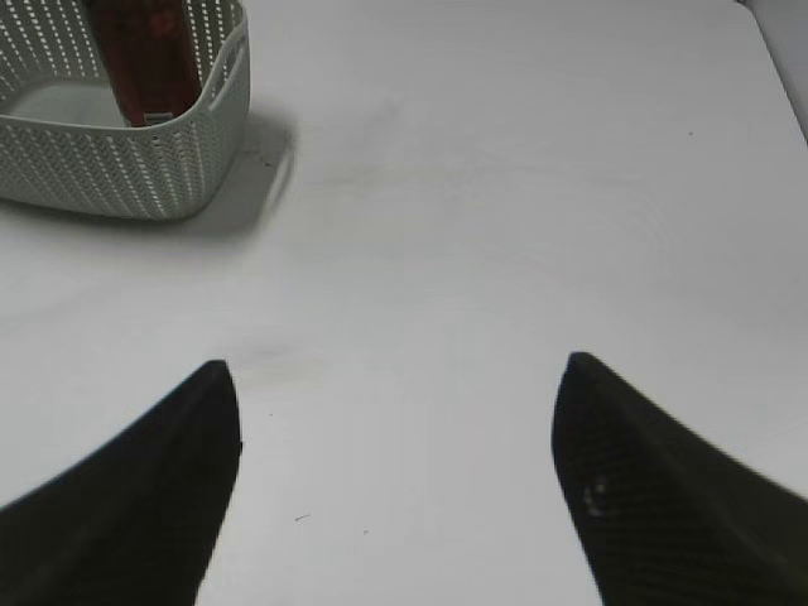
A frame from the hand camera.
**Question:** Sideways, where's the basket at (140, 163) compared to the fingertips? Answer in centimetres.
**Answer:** 14.0 cm to the left

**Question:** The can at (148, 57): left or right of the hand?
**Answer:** left

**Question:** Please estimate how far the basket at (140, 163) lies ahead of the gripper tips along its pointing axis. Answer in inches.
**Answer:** ~9.7 in

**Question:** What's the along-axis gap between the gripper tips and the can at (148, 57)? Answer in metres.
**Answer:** ~0.281 m

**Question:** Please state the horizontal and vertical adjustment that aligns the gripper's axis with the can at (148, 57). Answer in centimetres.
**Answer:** 13.9 cm to the left and 4.1 cm up

